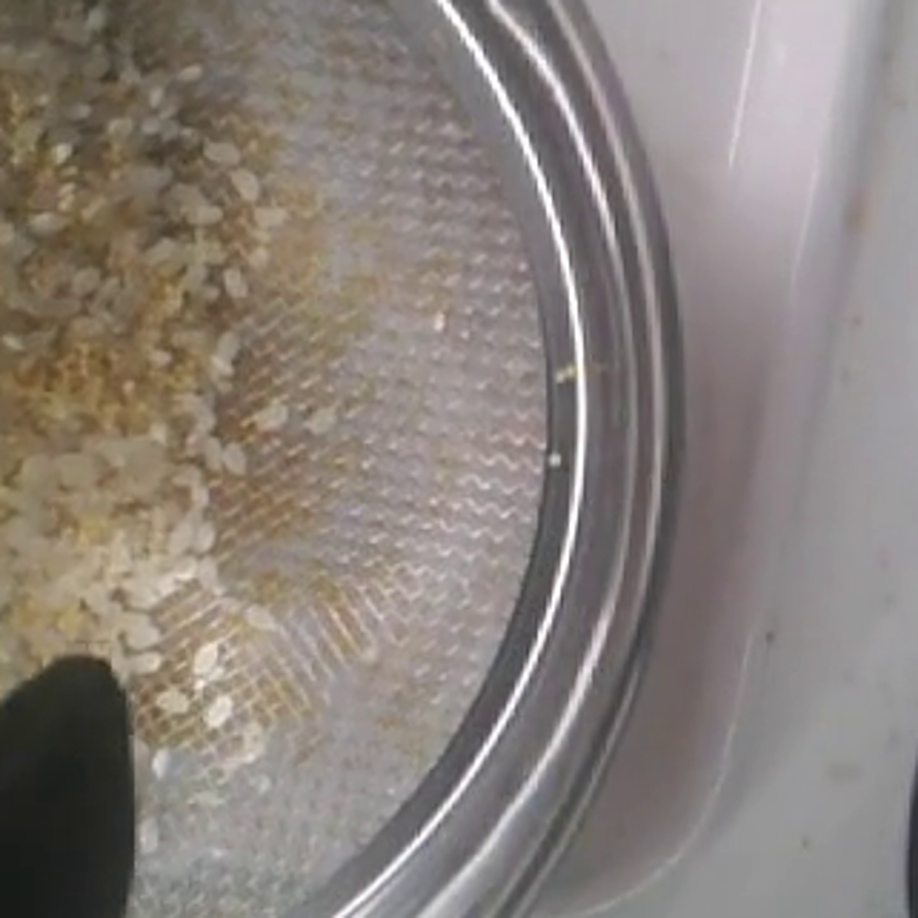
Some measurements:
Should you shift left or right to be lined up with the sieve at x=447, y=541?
left
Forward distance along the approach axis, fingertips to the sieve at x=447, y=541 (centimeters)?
10.4
